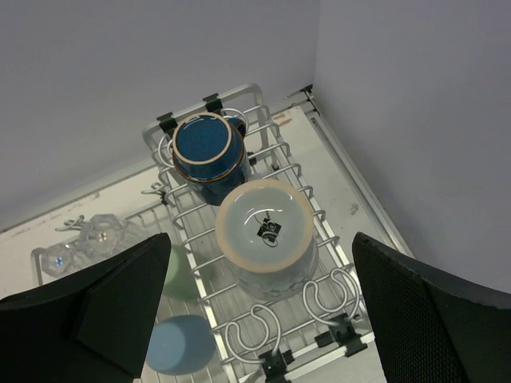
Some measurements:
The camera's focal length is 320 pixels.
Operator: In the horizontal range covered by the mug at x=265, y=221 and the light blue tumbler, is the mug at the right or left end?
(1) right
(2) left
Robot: (1)
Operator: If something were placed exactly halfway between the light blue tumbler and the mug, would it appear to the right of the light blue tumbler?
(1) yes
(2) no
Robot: (1)
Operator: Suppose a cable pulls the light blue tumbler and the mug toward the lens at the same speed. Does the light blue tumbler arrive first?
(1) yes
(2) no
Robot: (2)
